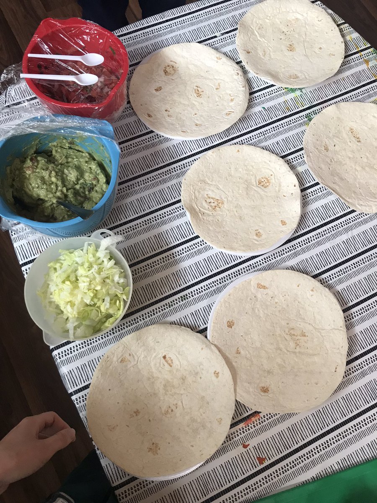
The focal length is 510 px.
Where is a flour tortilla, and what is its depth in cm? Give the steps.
Location: (160, 401)
Opposite edges: (118, 465), (202, 336)
Size in the image = sqrt((202 - 118)^2 + (465 - 336)^2) = 154 px
Real size: about 25.5 cm
Depth = focal length * real size / size in the image = 510 * 25.5 / 154 = 84.4 cm
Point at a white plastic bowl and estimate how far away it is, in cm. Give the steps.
Location: (43, 270)
Opposite edges: (33, 320), (110, 231)
Size in the image = sqrt((110 - 33)^2 + (320 - 231)^2) = 118 px
Real size: about 19.6 cm
Depth = focal length * real size / size in the image = 510 * 19.6 / 118 = 84.7 cm
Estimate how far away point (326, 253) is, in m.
0.990
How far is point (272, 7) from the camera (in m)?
1.153
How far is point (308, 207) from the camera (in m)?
1.021
